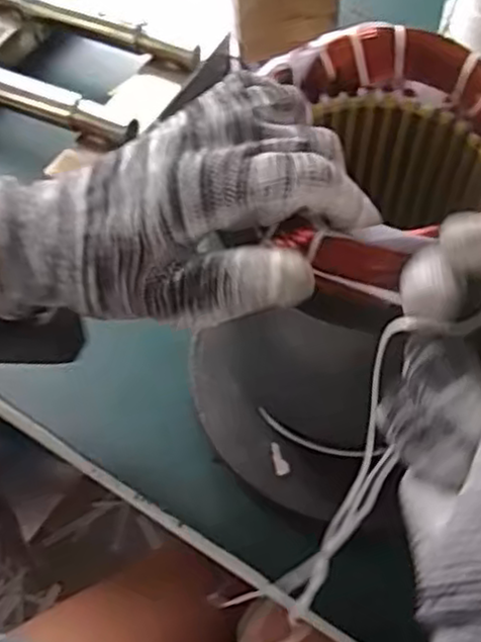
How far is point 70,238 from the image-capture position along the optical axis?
271 mm

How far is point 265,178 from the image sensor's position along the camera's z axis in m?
0.25

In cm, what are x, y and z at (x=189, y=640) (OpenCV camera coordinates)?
(-3.6, 23.8, 54.8)

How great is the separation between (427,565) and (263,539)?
19.0cm

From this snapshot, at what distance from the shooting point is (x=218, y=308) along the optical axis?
250 millimetres

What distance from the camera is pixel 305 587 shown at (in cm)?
34.1

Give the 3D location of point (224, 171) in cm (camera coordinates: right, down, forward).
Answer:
(-0.4, -5.1, 24.9)

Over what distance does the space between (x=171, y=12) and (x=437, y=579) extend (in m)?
0.59

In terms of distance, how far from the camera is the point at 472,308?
0.22 meters

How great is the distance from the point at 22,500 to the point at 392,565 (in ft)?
2.82

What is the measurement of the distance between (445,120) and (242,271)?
156mm

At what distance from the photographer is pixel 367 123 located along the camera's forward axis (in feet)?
1.15

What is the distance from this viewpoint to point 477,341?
0.22 meters

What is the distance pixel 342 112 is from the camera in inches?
13.58

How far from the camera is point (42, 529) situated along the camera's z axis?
3.668 ft

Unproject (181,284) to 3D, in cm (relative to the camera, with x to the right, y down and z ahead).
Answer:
(-1.9, -1.2, 25.4)
